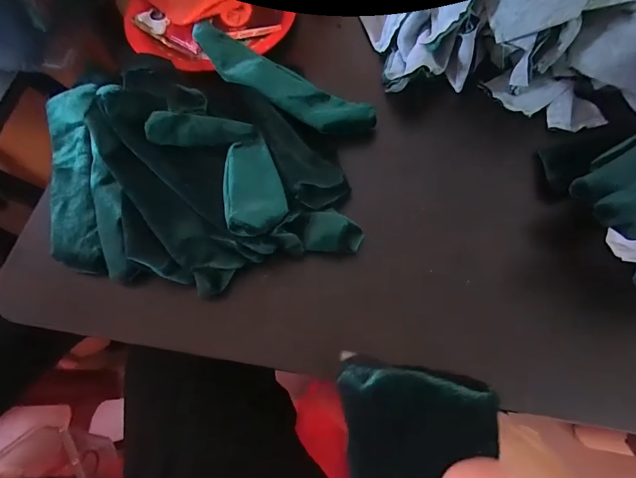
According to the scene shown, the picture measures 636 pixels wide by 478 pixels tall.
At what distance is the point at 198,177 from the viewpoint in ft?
0.856

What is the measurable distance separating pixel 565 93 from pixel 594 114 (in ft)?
0.099

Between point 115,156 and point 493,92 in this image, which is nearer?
point 115,156

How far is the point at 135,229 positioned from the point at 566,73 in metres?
0.367

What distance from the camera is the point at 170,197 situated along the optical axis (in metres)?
0.253

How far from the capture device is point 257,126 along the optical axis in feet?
0.937

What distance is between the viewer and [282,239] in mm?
254

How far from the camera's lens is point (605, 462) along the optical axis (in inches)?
37.18

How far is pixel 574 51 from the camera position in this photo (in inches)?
11.76

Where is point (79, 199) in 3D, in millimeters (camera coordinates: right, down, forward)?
(-180, -30, 272)

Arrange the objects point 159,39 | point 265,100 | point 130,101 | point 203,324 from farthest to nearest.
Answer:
point 159,39, point 265,100, point 130,101, point 203,324

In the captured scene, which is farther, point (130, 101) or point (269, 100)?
point (269, 100)

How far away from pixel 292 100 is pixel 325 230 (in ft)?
0.398

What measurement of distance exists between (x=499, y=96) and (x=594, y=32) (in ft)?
0.254

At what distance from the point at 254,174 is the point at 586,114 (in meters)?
0.283

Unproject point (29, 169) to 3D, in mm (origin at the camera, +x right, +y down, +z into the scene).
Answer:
(-301, -72, 376)

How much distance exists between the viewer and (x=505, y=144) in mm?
314

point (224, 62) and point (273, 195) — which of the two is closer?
point (273, 195)

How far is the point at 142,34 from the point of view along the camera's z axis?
0.356m

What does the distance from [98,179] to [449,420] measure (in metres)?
0.275

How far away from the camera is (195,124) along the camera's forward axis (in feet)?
0.873

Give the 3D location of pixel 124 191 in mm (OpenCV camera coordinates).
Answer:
(-135, -33, 252)

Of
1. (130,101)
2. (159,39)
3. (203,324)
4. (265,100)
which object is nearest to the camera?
(203,324)
